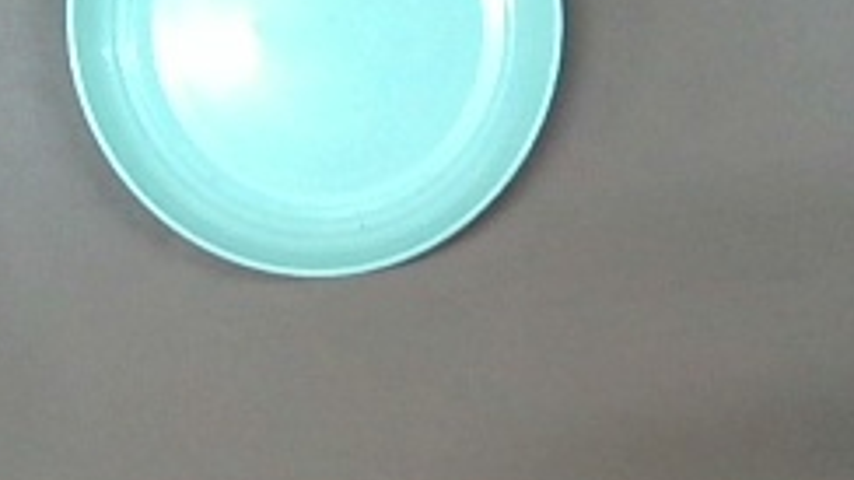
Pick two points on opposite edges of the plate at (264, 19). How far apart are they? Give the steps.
Actual size ≈ 20.0 cm
Endpoints: (68, 19), (561, 19)
Size in the image = 561 - 68 = 493 px
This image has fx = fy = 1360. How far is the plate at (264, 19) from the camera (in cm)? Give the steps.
Depth = focal length * actual size / size in the image = 1360 * 20.0 / 493 = 55.2 cm
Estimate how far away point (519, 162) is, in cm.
57.5
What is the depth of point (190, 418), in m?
0.602
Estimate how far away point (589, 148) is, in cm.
57.9
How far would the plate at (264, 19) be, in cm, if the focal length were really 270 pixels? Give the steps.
Depth = focal length * actual size / size in the image = 270 * 20.0 / 493 = 11.0 cm
